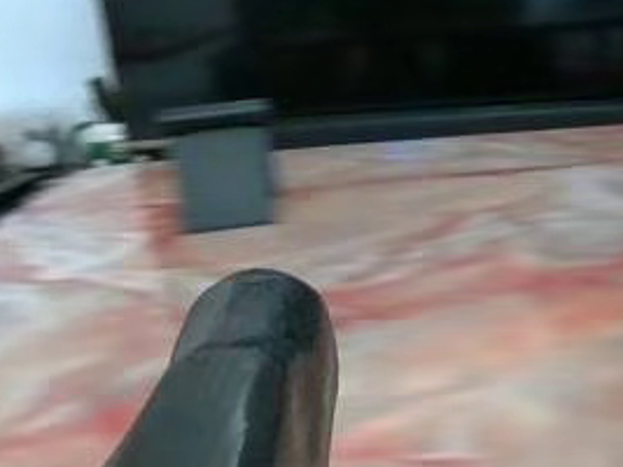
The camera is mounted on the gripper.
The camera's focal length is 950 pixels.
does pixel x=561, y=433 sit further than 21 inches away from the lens No.
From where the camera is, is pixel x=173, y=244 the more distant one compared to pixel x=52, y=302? Yes.
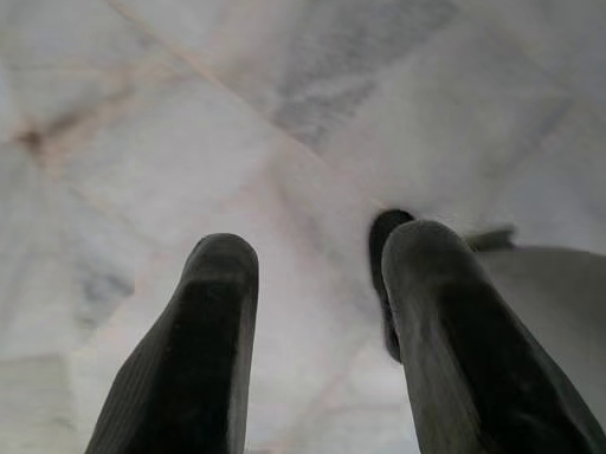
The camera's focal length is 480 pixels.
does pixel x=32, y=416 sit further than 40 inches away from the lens No.
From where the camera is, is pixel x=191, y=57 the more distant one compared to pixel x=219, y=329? Yes.
